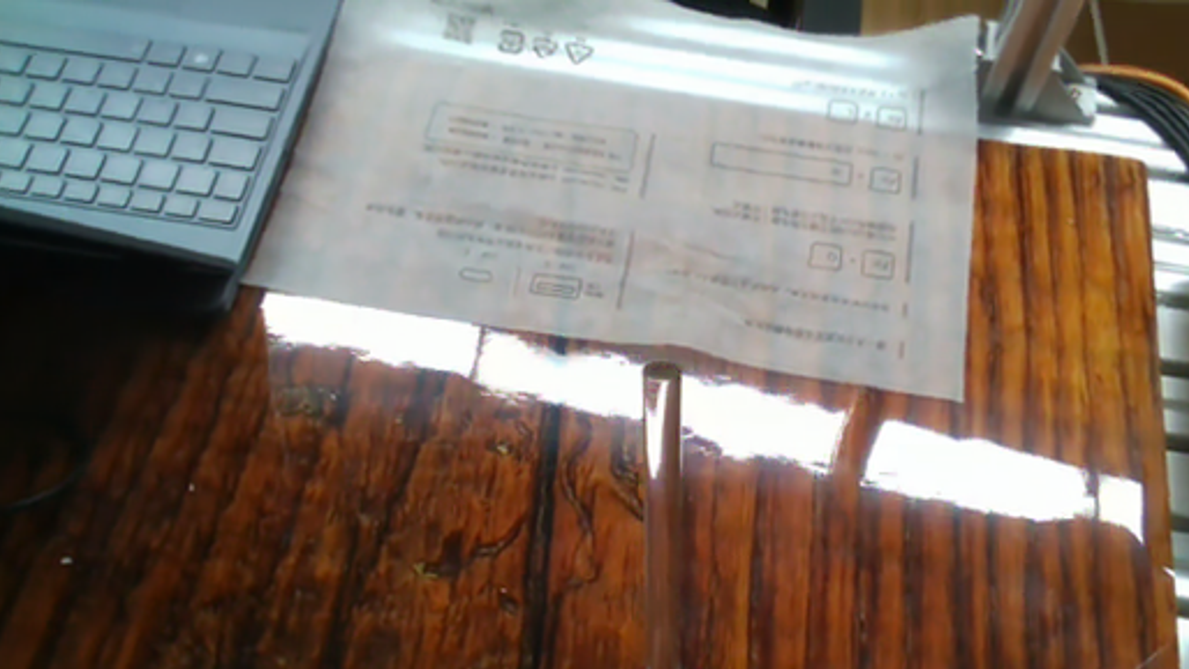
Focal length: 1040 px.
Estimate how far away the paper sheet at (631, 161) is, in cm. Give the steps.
Actual size ≈ 34.4 cm
Endpoints: (311, 116), (971, 210)
Size in pixels = √((971 − 311)² + (210 − 116)²) = 667 px
Depth = focal length × actual size ÷ size in pixels = 1040 × 34.4 ÷ 667 = 53.6 cm
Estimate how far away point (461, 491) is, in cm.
45.6
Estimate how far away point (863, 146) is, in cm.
55.1
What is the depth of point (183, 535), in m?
0.442
